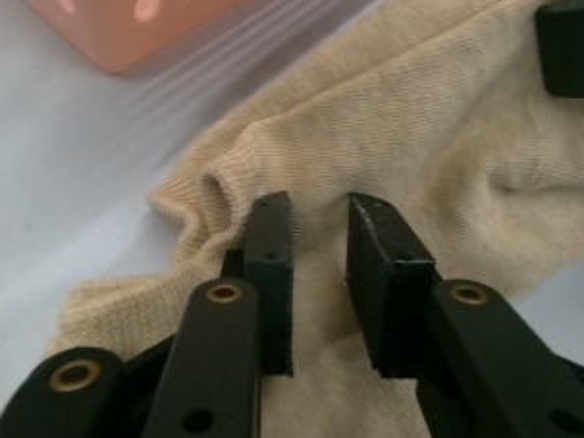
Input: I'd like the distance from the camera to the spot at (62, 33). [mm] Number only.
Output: 115
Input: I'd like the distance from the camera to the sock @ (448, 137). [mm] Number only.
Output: 102
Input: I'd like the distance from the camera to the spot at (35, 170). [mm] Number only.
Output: 103
